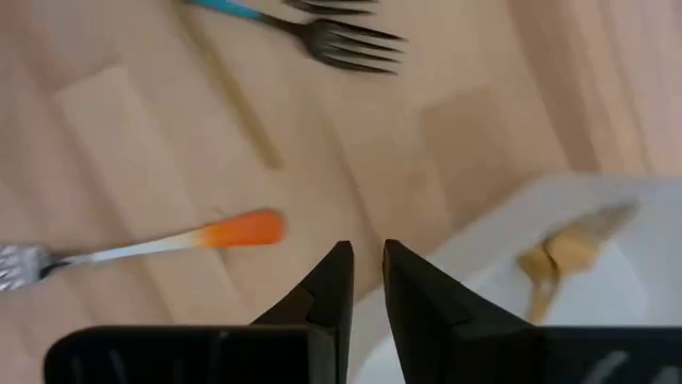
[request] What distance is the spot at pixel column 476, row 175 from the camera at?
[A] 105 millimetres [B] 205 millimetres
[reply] B
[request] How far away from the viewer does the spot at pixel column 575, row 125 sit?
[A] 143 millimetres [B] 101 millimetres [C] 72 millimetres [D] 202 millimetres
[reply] D
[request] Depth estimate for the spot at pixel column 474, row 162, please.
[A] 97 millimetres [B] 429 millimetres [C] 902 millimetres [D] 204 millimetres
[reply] D
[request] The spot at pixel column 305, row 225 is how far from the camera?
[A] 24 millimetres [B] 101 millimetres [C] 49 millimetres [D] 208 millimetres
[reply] D
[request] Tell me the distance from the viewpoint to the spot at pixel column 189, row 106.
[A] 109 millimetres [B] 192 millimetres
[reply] B
